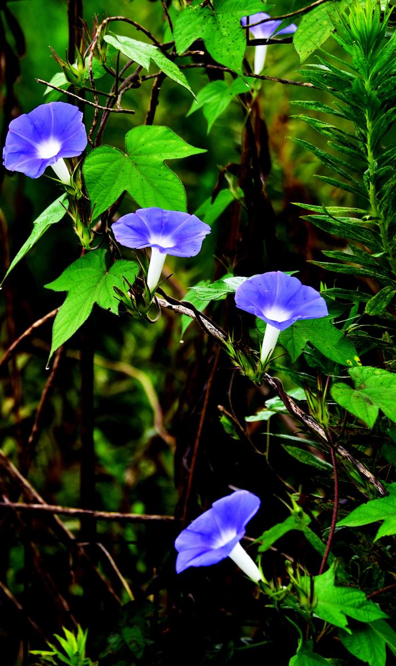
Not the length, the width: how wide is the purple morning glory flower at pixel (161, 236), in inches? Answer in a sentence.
My estimate is 1.8 inches.
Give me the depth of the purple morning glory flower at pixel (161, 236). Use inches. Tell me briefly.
Roughly 16.4 inches.
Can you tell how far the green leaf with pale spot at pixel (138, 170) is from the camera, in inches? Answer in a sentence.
The depth is 17.2 inches.
